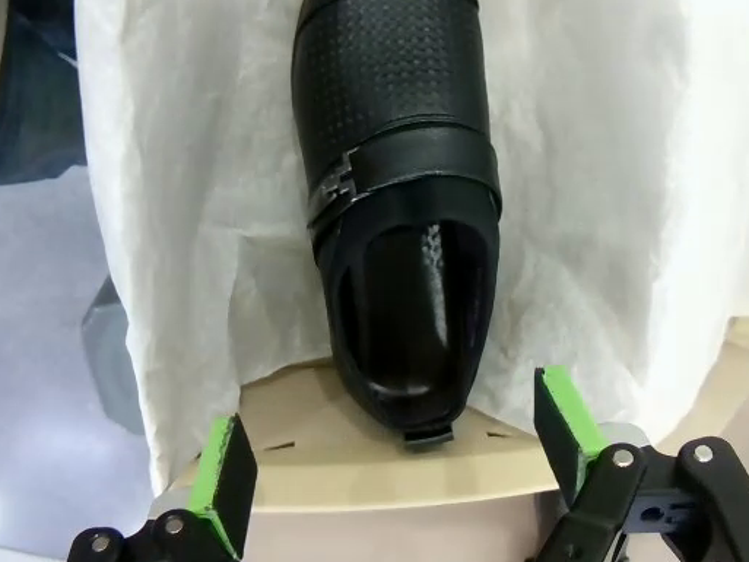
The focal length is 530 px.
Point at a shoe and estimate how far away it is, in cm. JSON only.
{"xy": [389, 70], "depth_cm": 20.3}
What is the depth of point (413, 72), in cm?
20.3
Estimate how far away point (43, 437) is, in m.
1.29
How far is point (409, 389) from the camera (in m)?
0.23
